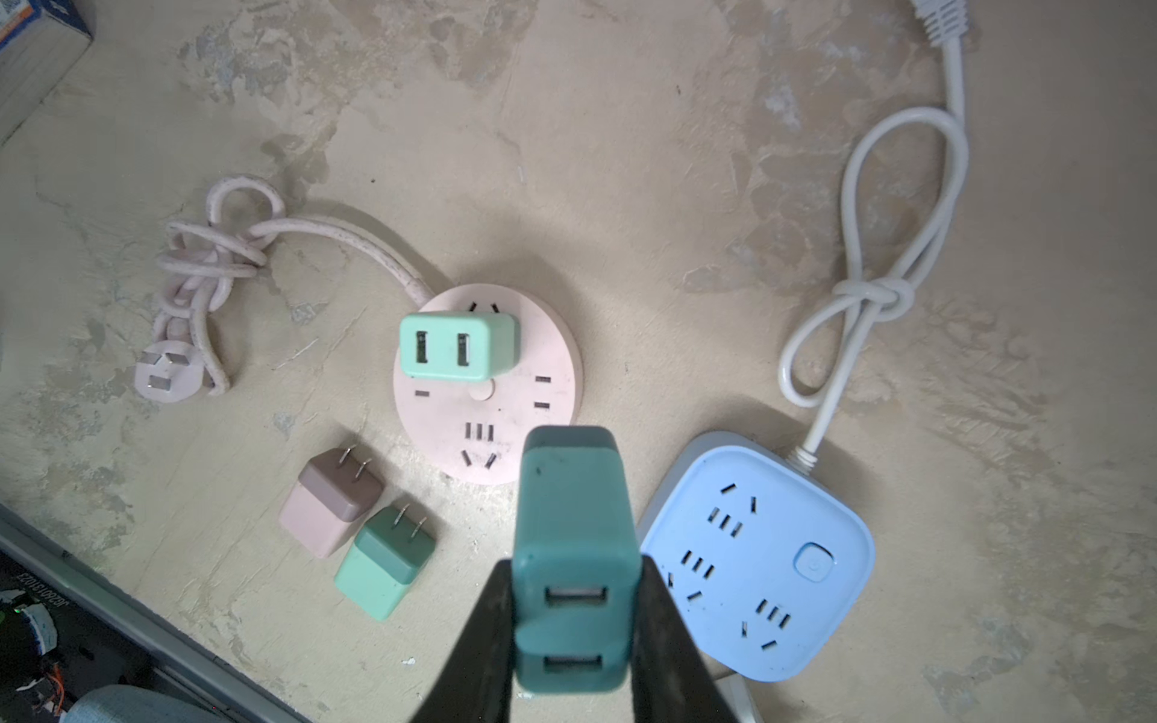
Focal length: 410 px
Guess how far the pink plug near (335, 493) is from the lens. Around 23.5 cm.
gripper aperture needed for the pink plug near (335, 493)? Something like 4.4 cm.
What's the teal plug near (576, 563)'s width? Approximately 2.5 cm.
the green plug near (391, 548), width About 4.1 cm across.
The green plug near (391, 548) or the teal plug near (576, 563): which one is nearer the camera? Looks like the teal plug.
